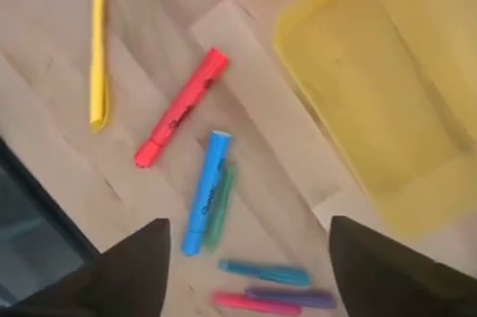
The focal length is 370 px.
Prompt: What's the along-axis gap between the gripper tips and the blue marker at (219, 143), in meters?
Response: 0.202 meters

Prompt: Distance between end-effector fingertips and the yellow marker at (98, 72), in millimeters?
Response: 251 millimeters

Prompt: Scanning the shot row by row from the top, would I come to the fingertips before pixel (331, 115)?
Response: No

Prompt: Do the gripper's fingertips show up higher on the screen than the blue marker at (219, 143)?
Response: No

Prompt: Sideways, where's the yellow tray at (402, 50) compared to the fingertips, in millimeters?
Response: 137 millimeters to the right

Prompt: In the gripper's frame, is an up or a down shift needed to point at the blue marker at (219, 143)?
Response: Down

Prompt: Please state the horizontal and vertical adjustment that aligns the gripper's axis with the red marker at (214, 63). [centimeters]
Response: 1.4 centimeters to the left; 3.4 centimeters up

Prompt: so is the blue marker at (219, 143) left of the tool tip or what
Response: Yes

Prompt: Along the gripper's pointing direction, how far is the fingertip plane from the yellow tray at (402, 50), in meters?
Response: 0.211 meters

